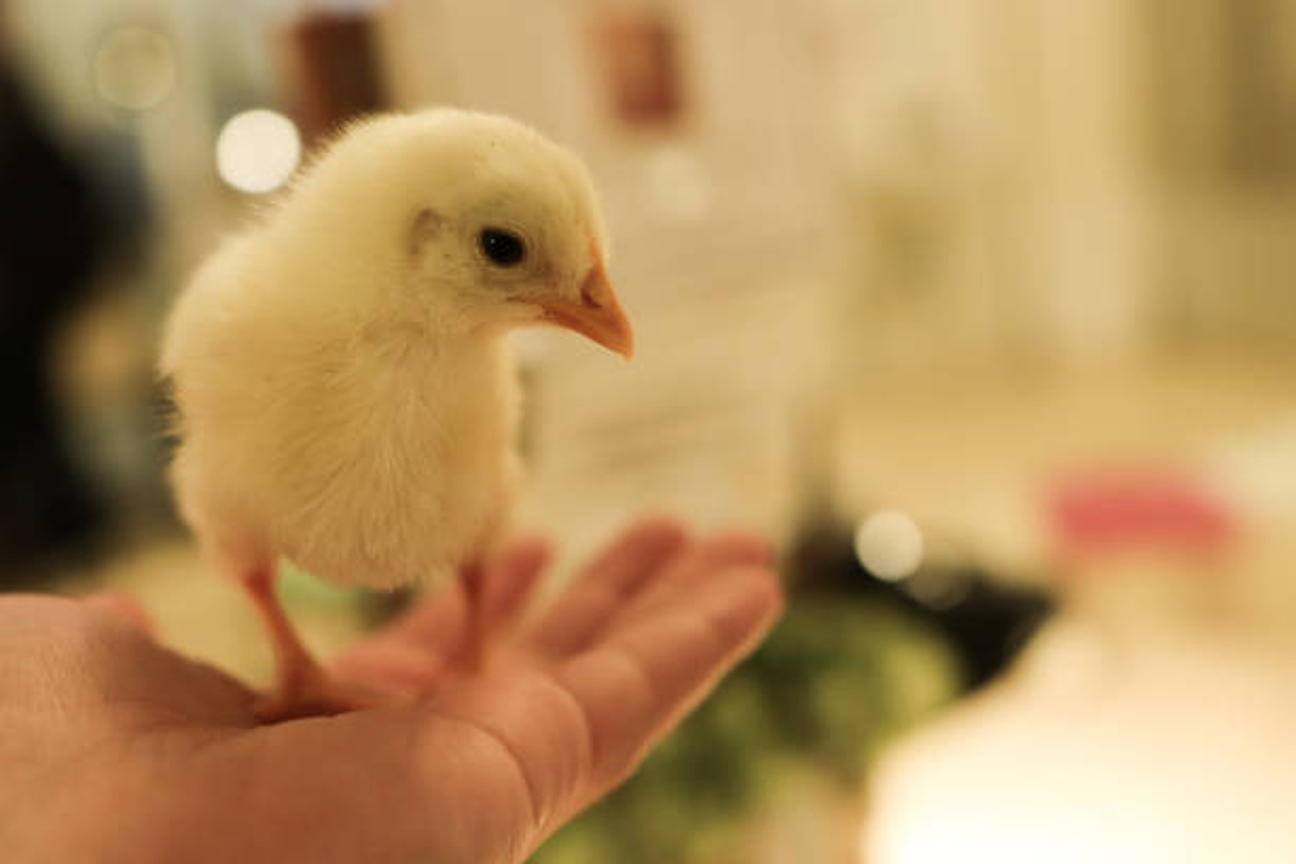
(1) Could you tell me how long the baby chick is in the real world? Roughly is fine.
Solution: In real life, the baby chick is about 9 cm long.
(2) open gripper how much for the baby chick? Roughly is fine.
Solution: Width-wise, the baby chick comes in at 5 cm.
